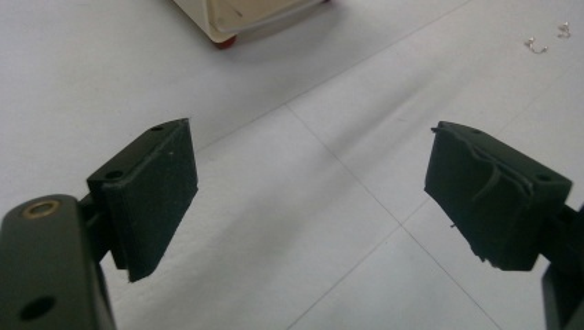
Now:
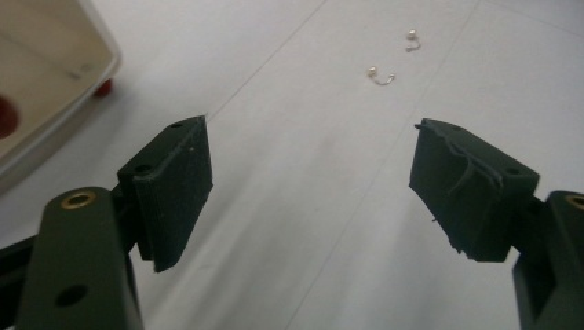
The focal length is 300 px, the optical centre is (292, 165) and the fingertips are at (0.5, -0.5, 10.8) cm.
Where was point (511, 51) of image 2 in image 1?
out of view
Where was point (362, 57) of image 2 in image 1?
[521, 31]
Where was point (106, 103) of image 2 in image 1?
[324, 9]
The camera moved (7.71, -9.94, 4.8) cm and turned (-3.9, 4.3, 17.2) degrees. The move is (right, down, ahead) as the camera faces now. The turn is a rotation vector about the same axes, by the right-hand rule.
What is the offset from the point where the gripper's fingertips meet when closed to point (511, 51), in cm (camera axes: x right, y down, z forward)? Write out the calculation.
Same point in image 1: out of view, so can't triangulate
Depth ≈ 19.3 cm
Right of the camera ≈ 14.3 cm
Down from the camera ≈ -7.4 cm
From the fingertips = (right, down, depth) − fingertips = (14.3, -7.4, 19.3) − (0.5, -0.5, 10.8) = (13.8, -6.9, 8.5) cm
Between the fingers? no
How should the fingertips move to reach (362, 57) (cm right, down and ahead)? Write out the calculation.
Same point in image 1: (521, 31)
Lens distortion: small
Without the rotation = (521, 31) rotated by (3.9, -4.3, -17.2) degrees = (444, -46)
Parallax in y = -46 − 57 = -103 px
Pixels from centre = -46 − 165 = -211 px
Depth = (focal length × move down − pixels from centre × move ahead) ÷ parallax = (300 × (-9.94) − (-211) × 4.8) ÷ (-103) = (-2982 − (-1012.8)) ÷ (-103) = -1969.2 ÷ (-103) = 19.1 cm
Right of the camera = (x − centre x) × depth ÷ focal length = (362 − 292) × 19.1 ÷ 300 = 4.5 cm
Down from the camera = (y − centre y) × depth ÷ focal length = (57 − 165) × 19.1 ÷ 300 = -6.9 cm
From the fingertips = (right, down, depth) − fingertips = (4.5, -6.9, 19.1) − (0.5, -0.5, 10.8) = (4.0, -6.4, 8.3) cm
Between the fingers? no
